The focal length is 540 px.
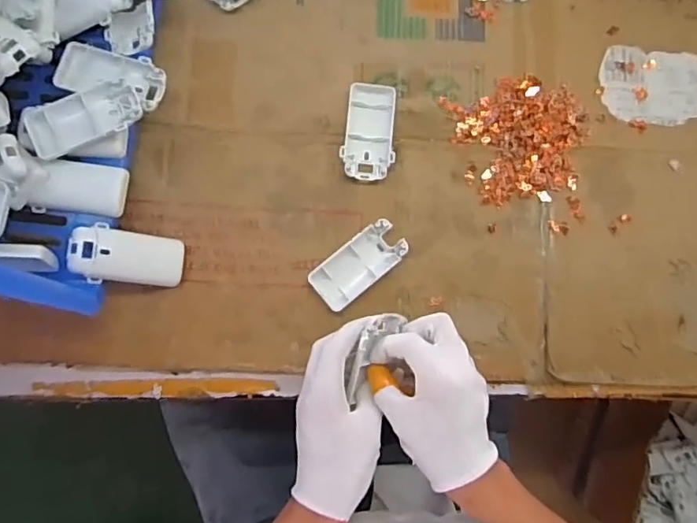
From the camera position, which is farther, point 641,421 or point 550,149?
point 641,421

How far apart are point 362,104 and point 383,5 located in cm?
11.5

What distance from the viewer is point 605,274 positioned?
1.696 ft

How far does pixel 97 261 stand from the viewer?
0.466m

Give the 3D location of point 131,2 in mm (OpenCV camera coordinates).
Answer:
(-196, -234, 494)

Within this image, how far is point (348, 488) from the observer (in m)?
0.405

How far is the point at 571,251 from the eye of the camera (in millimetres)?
519

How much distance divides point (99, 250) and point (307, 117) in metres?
0.229

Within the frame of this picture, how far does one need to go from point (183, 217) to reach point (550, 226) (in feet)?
1.171

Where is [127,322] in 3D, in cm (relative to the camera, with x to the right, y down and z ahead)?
(-20.5, 5.7, 50.5)

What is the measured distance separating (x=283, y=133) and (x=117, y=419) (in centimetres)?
81.9

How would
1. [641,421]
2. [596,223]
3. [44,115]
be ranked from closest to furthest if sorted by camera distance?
[44,115] → [596,223] → [641,421]

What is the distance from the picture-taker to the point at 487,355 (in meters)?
0.510

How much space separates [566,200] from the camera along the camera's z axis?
0.526 m

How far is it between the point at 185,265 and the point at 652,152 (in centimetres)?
47.4

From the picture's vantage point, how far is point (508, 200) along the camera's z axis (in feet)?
1.728

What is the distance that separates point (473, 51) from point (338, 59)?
0.139 metres

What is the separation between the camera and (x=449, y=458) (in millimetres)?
399

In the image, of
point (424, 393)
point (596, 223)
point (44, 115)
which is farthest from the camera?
point (596, 223)

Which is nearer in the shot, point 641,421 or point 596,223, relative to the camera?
point 596,223

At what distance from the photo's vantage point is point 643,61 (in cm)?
55.0

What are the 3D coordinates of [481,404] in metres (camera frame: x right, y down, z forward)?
(0.101, 0.109, 0.407)

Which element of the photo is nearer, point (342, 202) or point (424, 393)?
point (424, 393)
